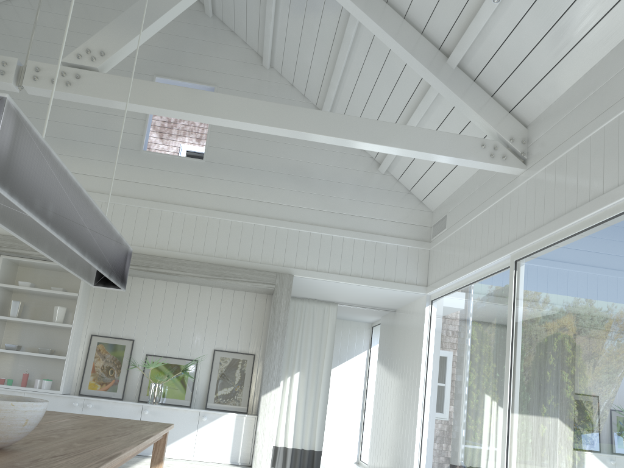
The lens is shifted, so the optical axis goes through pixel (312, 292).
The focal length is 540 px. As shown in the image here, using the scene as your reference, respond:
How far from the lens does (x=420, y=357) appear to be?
6.47 metres

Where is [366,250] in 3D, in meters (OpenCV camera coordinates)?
(0.66, -0.51, 6.54)

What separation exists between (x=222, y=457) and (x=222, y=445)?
0.43ft

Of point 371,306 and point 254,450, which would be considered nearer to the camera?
point 254,450

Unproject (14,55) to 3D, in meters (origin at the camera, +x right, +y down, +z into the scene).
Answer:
(-3.53, -2.81, 6.37)

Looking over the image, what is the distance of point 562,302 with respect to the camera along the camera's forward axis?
146 inches

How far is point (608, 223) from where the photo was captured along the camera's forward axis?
332cm

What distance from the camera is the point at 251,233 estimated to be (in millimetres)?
6390

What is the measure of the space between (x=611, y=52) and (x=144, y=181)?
191 inches

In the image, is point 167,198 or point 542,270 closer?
point 542,270

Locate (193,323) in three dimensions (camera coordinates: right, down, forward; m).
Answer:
(-1.43, 0.37, 6.46)

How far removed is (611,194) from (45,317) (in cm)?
596

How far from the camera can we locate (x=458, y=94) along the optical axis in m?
4.45

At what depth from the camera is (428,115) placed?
17.4ft

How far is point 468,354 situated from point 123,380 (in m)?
3.85

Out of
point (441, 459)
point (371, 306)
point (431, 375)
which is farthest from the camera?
point (371, 306)

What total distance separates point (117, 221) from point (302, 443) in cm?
376

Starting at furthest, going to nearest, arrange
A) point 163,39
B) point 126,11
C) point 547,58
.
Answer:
point 163,39, point 126,11, point 547,58

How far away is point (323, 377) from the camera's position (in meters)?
7.51

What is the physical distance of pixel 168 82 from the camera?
6.66 m

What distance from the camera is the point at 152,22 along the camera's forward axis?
4202mm

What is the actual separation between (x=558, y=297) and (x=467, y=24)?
2191mm

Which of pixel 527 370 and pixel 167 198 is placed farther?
pixel 167 198
